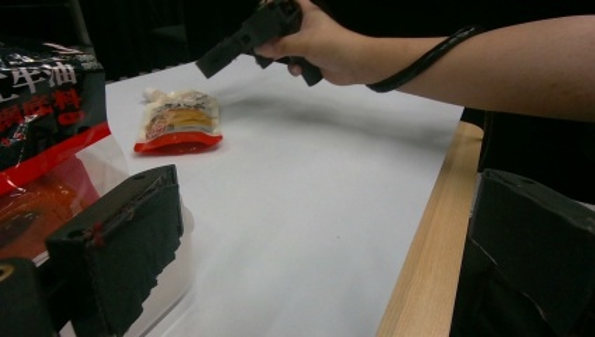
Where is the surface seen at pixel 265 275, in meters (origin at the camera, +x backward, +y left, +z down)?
(-0.209, 0.022, 0.073)

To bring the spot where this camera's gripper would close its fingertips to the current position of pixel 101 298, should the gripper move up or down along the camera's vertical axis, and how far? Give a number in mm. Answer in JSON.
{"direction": "down", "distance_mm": 17}

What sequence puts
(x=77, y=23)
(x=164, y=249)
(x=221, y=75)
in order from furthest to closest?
(x=77, y=23) > (x=221, y=75) > (x=164, y=249)

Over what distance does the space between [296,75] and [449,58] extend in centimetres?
18.2

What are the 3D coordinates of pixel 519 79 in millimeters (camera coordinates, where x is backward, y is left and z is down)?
(-278, -204, -83)

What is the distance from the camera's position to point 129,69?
7.383ft

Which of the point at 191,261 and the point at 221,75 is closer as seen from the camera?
the point at 191,261

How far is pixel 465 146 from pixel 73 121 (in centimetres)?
45.0

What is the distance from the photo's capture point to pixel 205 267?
210mm

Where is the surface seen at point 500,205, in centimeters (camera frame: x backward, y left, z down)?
(-8.0, -5.4, 1.0)

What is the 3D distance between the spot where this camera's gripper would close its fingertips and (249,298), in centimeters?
11.7

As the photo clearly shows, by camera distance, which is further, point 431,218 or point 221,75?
point 221,75

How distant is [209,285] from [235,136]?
207mm

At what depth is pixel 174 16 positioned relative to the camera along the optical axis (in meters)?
2.374

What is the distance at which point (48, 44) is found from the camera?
0.456 feet

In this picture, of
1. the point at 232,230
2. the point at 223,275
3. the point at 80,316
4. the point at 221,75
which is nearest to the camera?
the point at 80,316

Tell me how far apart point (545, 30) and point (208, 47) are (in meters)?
1.486

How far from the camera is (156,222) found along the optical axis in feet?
0.245

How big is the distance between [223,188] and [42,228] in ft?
0.509

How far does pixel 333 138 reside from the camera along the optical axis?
0.384m

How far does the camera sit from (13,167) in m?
0.124

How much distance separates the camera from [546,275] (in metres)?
0.068

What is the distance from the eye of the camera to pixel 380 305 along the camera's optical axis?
19.7 centimetres

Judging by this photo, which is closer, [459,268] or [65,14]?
[459,268]

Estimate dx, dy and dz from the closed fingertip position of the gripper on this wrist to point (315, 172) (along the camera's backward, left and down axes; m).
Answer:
(-0.206, -0.008, -0.005)

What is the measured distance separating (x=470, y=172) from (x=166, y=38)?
179.8 centimetres

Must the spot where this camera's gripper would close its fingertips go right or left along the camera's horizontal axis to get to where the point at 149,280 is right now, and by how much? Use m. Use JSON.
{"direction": "left", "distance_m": 0.045}
